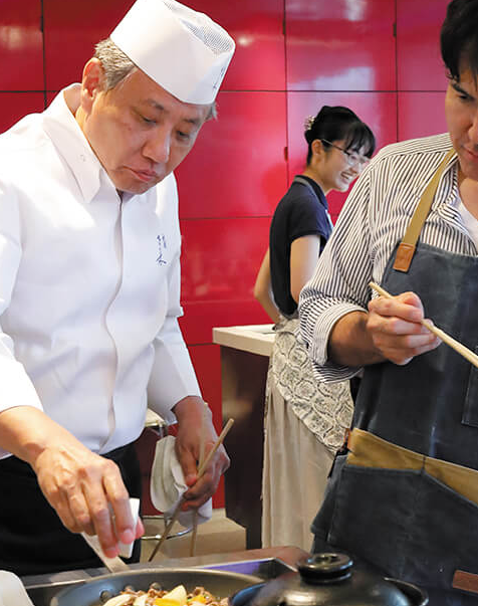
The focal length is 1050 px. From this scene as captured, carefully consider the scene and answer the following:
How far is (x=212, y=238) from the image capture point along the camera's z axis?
580 cm

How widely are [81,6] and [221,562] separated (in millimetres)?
4524

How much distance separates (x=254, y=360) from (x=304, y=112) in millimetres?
1891

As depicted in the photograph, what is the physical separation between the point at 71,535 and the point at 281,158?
439 cm

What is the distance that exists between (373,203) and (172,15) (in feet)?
1.54

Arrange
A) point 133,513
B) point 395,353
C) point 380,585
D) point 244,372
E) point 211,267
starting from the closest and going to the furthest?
point 380,585, point 133,513, point 395,353, point 244,372, point 211,267

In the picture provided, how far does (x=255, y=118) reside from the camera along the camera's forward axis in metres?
5.87

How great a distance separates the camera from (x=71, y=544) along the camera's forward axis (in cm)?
176

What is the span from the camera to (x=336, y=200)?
6157 mm

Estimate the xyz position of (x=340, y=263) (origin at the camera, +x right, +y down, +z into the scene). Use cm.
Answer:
(18, -7, 190)

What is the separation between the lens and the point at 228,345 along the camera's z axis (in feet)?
16.2

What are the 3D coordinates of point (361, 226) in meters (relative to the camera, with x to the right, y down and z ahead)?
(0.22, -0.14, 1.88)

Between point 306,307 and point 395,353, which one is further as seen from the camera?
point 306,307

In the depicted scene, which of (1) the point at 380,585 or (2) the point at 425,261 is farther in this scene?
(2) the point at 425,261

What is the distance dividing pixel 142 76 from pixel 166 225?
0.33 meters

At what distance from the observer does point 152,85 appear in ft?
5.54

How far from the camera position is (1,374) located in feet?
4.66

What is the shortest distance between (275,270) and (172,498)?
2.63 m

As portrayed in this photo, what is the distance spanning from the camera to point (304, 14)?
5.92 meters

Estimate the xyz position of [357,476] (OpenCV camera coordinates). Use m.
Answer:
(0.20, 0.29, 1.74)

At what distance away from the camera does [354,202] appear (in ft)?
6.22

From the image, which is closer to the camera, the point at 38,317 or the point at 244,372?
the point at 38,317

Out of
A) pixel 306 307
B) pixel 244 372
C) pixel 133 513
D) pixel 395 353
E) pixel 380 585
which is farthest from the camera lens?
pixel 244 372
